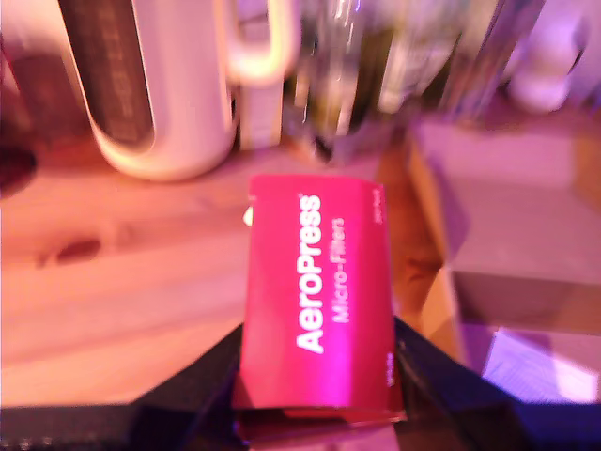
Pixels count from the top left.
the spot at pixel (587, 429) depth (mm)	54
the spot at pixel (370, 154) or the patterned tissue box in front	Not found
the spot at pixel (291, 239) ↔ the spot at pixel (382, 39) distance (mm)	360
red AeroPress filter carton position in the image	(318, 301)
